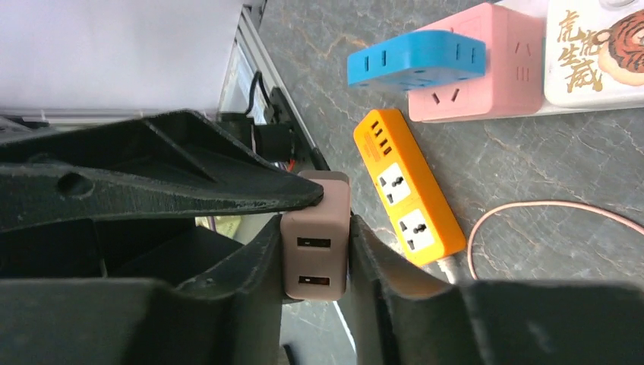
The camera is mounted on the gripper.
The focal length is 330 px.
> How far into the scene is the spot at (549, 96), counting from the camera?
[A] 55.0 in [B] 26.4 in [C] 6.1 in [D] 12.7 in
[C]
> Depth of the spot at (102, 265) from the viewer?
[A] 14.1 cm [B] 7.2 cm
[A]
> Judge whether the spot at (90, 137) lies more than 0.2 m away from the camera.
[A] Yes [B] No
[B]
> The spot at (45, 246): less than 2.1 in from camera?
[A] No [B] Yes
[A]
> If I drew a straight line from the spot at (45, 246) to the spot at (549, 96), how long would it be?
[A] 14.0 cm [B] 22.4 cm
[B]
